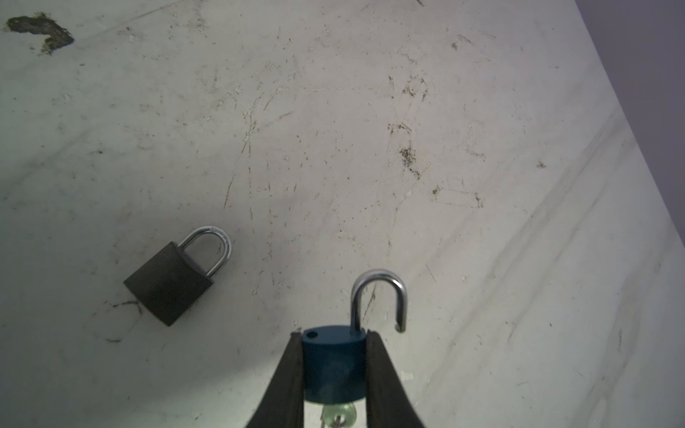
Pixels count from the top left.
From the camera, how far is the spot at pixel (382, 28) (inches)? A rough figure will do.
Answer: Roughly 9 inches.
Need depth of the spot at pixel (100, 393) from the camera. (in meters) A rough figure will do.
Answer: The depth is 0.12 meters.
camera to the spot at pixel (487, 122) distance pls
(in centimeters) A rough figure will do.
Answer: Maybe 24 centimeters.
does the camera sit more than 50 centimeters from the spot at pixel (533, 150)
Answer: no
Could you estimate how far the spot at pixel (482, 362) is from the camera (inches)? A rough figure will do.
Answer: About 7 inches.
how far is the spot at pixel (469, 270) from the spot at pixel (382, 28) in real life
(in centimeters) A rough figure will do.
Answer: About 22 centimeters apart.
